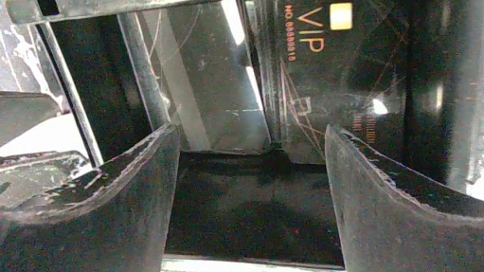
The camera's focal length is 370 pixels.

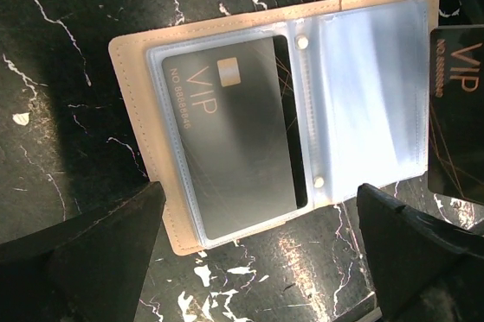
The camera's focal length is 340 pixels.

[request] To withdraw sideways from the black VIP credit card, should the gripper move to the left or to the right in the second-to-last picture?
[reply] left
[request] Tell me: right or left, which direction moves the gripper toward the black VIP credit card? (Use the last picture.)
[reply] right
